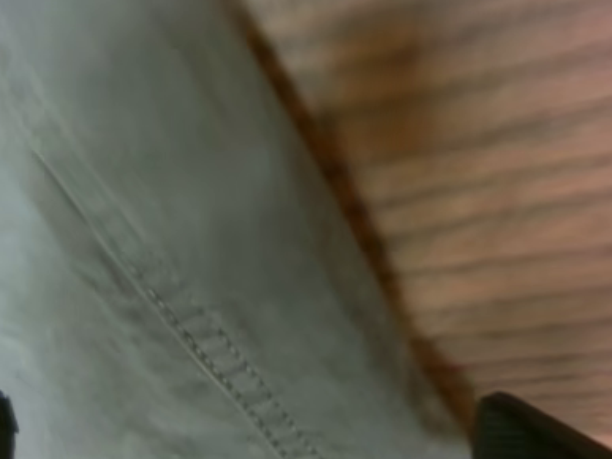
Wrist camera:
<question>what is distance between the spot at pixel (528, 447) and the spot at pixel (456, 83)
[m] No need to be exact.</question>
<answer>0.07 metres</answer>
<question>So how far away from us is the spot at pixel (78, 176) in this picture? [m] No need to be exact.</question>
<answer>0.11 metres</answer>
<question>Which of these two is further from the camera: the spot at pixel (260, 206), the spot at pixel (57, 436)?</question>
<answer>the spot at pixel (57, 436)</answer>
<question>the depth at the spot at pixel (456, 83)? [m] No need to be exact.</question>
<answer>0.11 metres</answer>
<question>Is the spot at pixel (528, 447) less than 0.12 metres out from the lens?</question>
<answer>yes</answer>
